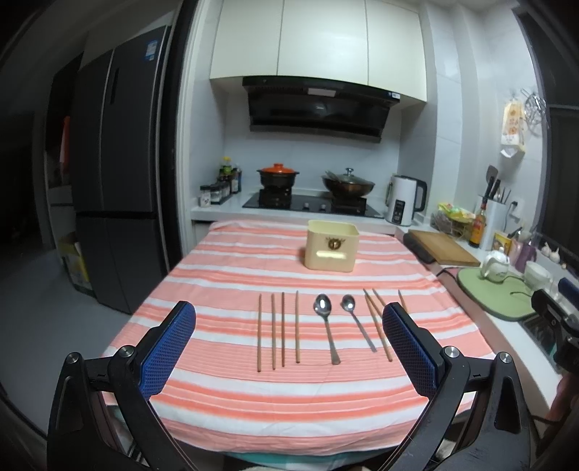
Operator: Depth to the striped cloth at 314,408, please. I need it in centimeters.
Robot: 27.3
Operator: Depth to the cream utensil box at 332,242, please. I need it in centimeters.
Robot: 66.1
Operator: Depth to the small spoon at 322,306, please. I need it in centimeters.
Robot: 50.7
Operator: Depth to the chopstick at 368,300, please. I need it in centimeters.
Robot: 55.6
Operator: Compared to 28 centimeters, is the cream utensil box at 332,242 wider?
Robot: No.
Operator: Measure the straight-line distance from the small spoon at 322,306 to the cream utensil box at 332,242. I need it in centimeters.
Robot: 22.0
